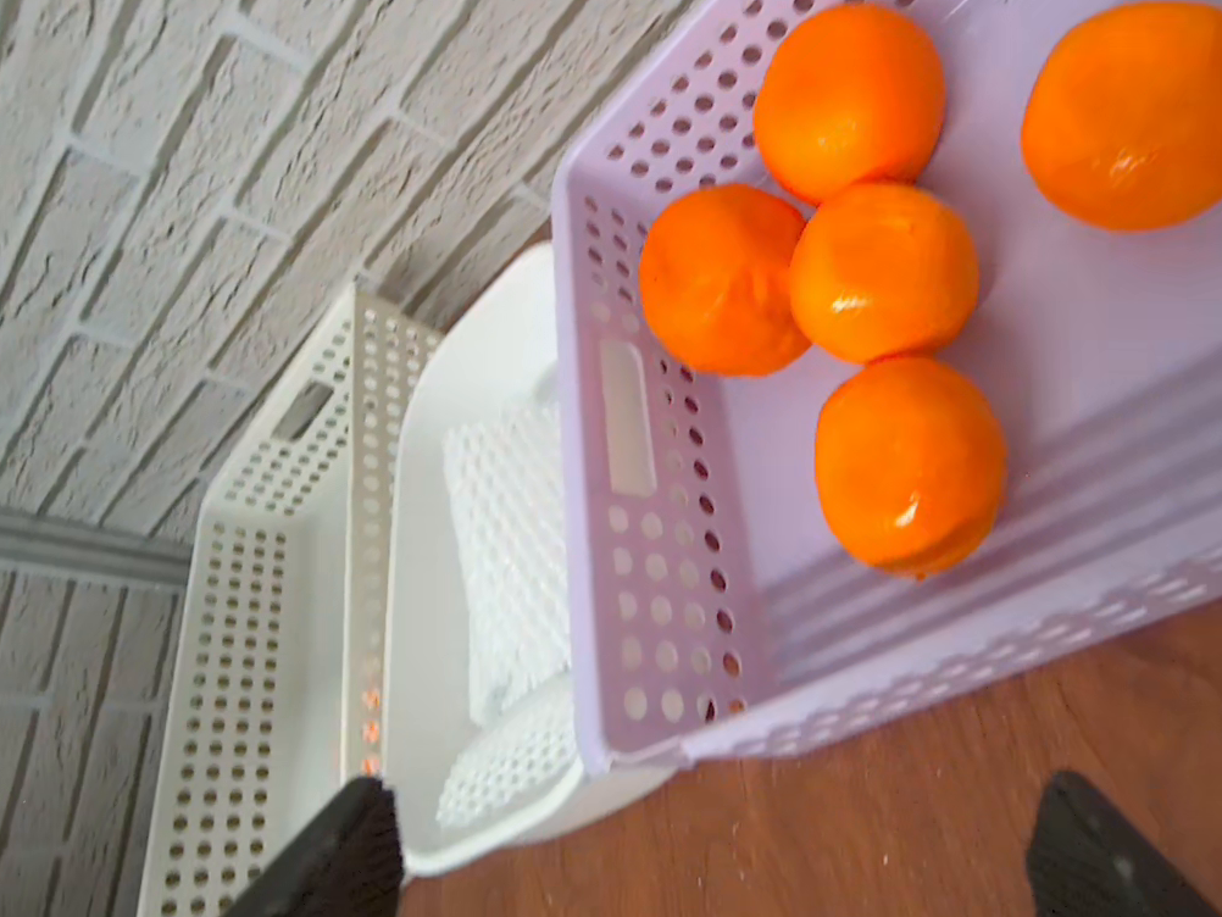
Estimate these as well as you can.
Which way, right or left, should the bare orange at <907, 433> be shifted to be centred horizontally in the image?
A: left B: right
A: left
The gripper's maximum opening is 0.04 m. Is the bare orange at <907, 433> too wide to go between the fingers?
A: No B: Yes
B: Yes
